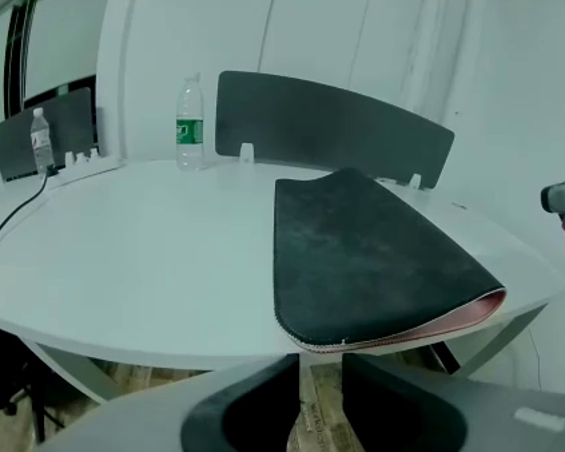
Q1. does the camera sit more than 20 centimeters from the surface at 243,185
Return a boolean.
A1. True

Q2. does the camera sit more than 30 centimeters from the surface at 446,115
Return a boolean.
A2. True

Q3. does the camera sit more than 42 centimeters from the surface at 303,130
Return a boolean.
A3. True

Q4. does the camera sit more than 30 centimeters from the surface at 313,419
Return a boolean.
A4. True

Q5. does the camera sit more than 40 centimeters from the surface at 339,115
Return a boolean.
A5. True

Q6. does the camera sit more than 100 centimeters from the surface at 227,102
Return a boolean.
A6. False

